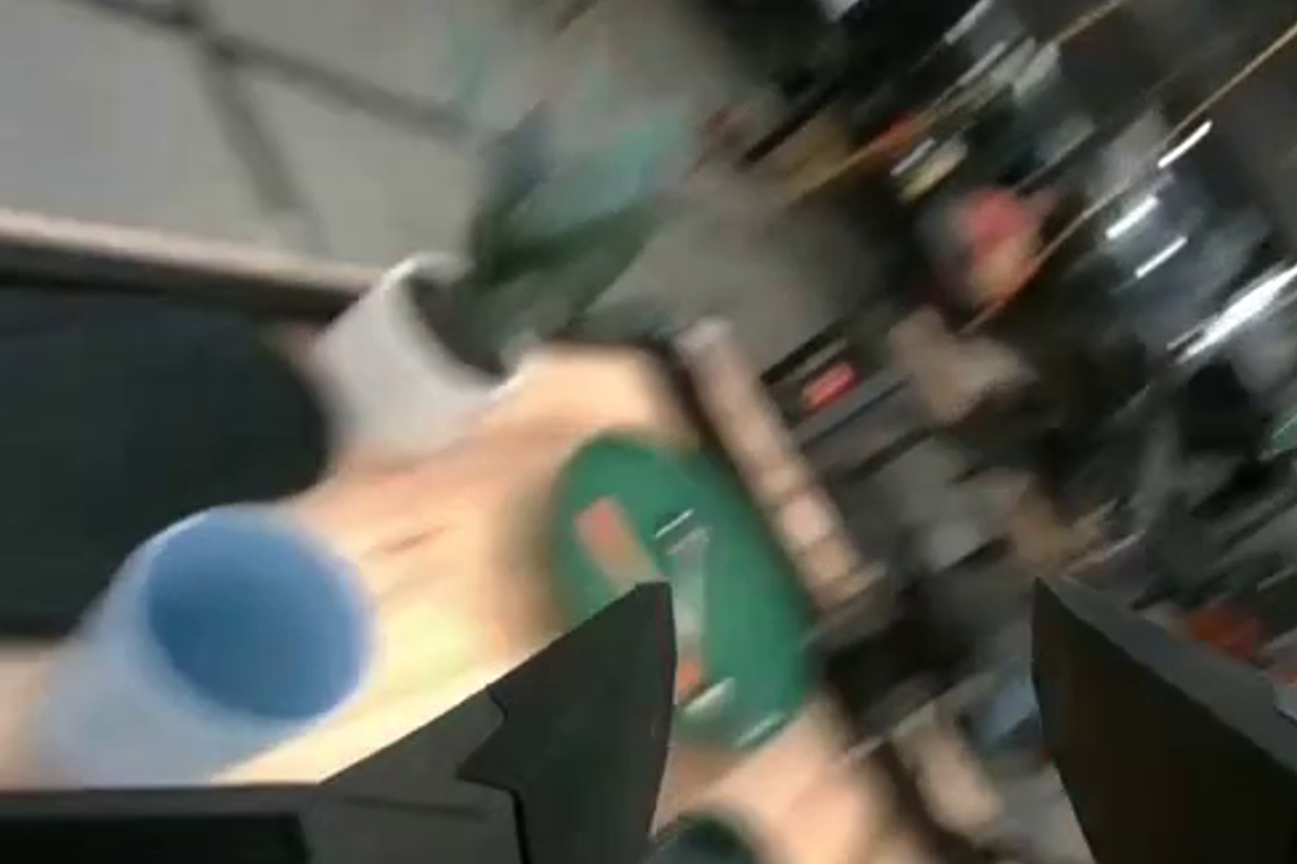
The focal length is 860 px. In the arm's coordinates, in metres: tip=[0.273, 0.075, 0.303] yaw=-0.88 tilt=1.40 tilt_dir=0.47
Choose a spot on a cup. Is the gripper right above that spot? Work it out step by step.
Cup: at (205, 644)
Going straight down, the gripper lands: below the image
Offset right in the image ≈ -0.014 m
Offset up in the image ≈ 0.126 m
Image right, in the arm's axes = (cos(yaw), sin(yaw)) = (cos(-0.88), sin(-0.88)) = (0.637, -0.771)
Image up, in the arm's axes = (-sin(yaw), cos(yaw)) = (0.771, 0.637)
Move = offset right · image right + offset up · image up = -0.014 · (0.637, -0.771) + 0.126 · (0.771, 0.637) = (0.088, 0.091) m
Target = tip + move = (0.273, 0.075) + (0.088, 0.091) = (0.361, 0.166) m
Length of the move = √(0.088² + 0.091²) = 0.127 m
Lined up (within 0.02 m)? 0.127 ≥ 0.02, so no
